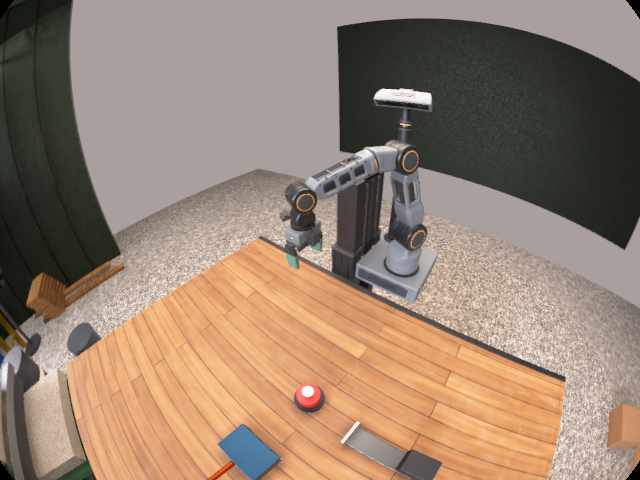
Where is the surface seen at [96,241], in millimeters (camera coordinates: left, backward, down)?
(3178, -2257, 21)

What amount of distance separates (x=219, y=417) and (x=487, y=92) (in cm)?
597.0

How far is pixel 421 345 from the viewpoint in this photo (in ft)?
2.302

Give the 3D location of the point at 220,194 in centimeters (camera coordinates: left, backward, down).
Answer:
(191.4, -417.9, -87.5)

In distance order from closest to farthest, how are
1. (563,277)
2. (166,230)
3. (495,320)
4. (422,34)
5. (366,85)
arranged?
(495,320)
(563,277)
(166,230)
(422,34)
(366,85)

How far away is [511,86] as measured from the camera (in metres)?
2.903

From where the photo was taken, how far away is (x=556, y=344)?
4.013 feet

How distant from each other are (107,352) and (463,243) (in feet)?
11.193

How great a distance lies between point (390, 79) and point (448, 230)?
4.125 metres

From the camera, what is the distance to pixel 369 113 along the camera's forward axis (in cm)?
541.6

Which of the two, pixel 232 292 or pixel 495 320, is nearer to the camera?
pixel 232 292

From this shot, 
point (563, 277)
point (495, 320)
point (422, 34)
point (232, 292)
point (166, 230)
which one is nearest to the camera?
point (232, 292)

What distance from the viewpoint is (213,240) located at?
285.4cm

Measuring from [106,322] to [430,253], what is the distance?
295.2cm

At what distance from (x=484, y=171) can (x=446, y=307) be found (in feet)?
13.592

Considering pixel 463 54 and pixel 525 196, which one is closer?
pixel 463 54

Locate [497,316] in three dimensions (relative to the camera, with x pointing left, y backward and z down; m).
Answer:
(-1.641, -1.653, 0.707)

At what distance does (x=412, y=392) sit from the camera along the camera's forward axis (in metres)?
0.565

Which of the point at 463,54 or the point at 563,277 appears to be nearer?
the point at 563,277

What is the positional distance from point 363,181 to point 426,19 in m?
5.714

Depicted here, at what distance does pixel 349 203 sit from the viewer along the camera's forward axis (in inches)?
33.29

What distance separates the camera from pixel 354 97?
17.790ft

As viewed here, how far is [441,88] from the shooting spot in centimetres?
396.0
